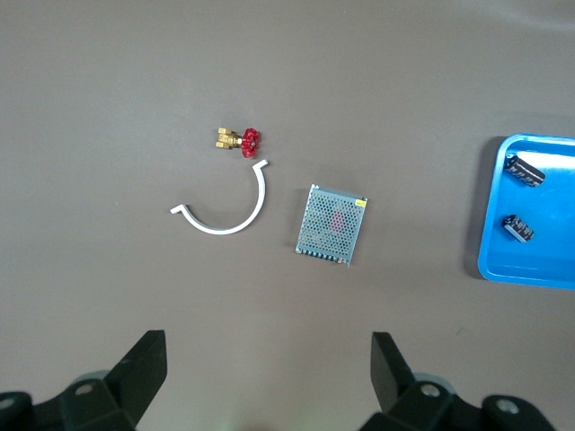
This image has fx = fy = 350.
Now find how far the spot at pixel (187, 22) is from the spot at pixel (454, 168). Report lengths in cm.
54.4

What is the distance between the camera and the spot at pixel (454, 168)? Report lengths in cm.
63.0

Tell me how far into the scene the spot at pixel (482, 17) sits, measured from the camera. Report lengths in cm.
59.4

